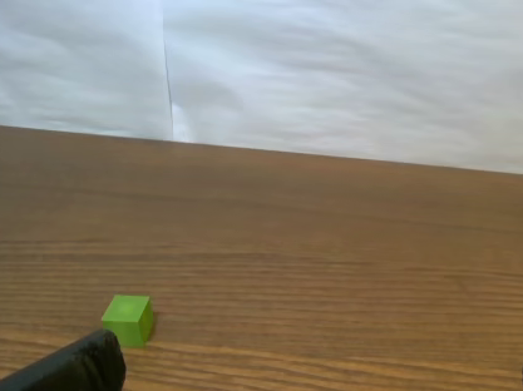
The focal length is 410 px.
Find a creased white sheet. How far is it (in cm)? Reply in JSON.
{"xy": [38, 64], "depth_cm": 57.5}
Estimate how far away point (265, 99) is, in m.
0.595
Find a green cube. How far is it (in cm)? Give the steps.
Position in the image: (127, 320)
Edges: (127, 296), (127, 345)
Span in pixels = 345 - 296 = 49 px
True span ≈ 3.6 cm
Distance = focal length × true span / span in pixels = 410 × 3.6 / 49 = 30.1 cm
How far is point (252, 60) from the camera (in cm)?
56.5
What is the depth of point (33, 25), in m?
0.547
